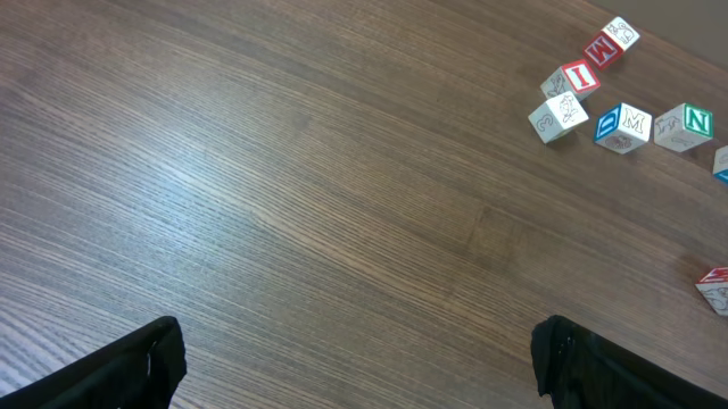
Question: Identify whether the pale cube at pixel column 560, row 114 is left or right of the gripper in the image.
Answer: right

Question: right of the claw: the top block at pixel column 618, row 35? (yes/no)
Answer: yes

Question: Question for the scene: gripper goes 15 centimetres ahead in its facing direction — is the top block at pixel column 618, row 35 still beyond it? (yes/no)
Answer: yes

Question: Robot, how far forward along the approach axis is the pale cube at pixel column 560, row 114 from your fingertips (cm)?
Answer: 24.6

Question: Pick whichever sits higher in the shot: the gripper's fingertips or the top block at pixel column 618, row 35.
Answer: the top block at pixel column 618, row 35

